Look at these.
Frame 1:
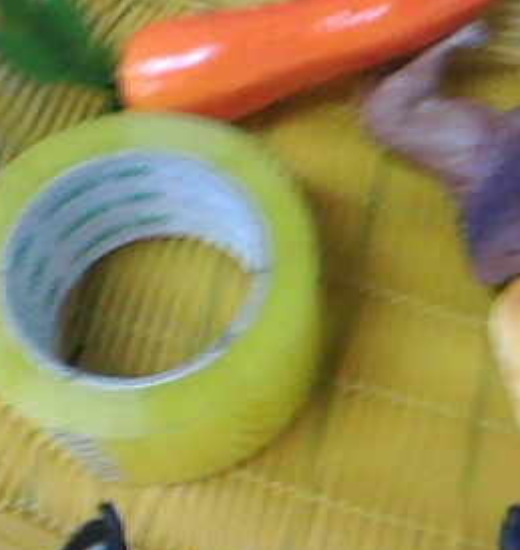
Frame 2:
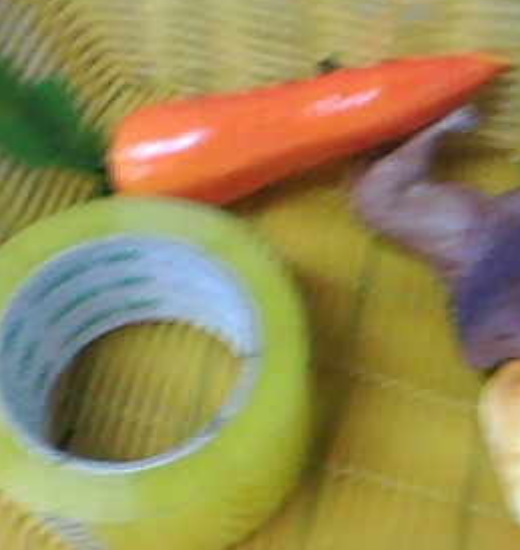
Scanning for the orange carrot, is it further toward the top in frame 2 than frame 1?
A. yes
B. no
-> B
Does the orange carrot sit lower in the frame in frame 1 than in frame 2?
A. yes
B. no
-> B
